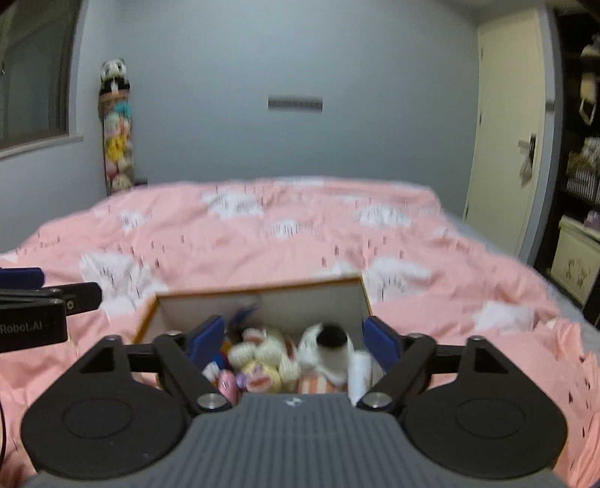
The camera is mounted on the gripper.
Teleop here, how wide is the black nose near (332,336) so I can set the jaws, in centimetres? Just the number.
3.3

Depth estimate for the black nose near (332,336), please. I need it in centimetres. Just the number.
30.4

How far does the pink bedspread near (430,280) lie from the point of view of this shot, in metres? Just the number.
0.476

